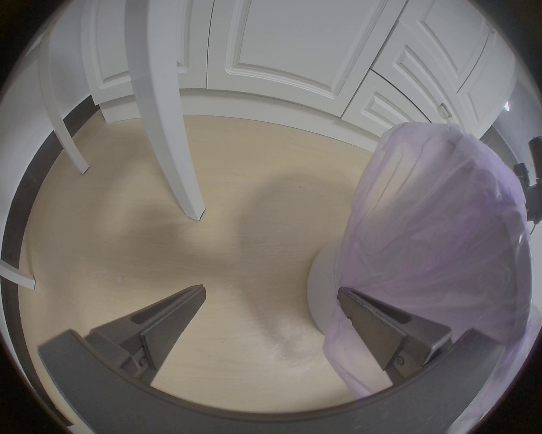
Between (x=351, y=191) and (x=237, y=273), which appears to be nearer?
(x=237, y=273)

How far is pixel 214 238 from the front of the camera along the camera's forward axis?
0.725 ft

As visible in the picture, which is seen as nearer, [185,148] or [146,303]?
[185,148]

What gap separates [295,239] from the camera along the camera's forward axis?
25.3 centimetres

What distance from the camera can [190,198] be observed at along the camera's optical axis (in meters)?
0.176

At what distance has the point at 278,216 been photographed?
0.266 m

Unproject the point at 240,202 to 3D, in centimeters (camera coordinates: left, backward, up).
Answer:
(5.4, -26.1, 2.7)

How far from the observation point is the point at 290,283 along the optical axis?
0.216 meters

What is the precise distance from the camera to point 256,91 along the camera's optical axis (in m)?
0.315

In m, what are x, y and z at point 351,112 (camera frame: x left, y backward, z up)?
(-0.256, -0.365, 0.332)

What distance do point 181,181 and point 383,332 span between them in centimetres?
20.4

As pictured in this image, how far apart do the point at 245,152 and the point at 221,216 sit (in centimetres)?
17.8

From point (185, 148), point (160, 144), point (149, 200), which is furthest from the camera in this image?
point (149, 200)

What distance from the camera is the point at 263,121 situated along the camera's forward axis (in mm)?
412

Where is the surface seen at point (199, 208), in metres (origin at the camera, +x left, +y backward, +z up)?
(0.109, -0.211, 0.014)

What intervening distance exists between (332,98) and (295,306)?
1.693 feet

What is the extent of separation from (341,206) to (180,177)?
317 mm

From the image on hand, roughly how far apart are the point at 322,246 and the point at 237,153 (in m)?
0.272

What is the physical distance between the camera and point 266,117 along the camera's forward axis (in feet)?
1.311

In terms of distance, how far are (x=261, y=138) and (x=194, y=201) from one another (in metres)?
0.274

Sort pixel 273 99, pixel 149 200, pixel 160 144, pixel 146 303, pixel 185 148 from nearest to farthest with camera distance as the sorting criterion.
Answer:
pixel 160 144, pixel 185 148, pixel 146 303, pixel 149 200, pixel 273 99

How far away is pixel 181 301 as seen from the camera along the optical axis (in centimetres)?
6.7
